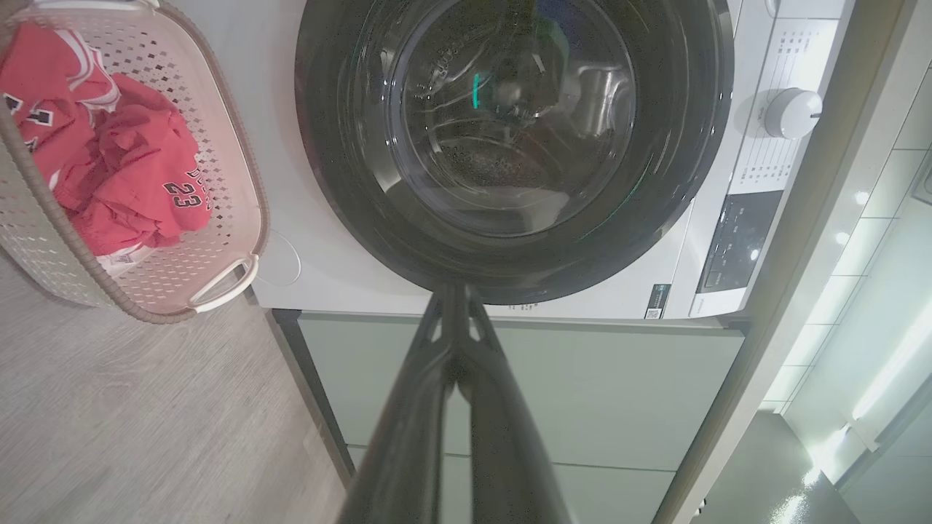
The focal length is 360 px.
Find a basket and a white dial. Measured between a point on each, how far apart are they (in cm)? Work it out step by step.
Basket: at (150, 42), depth: about 37.0 cm
White dial: at (794, 111), depth: about 39.6 cm
Offset across the image: about 73.1 cm
Depth offset = 39.6 - 37.0 = 2.6 cm
Straight-line distance = sqrt(offset across the image^2 + depth offset^2) = sqrt(73.1^2 + 2.6^2) = 73.1 cm
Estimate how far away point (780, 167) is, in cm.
45.1
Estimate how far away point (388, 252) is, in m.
0.508
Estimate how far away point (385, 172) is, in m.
0.480
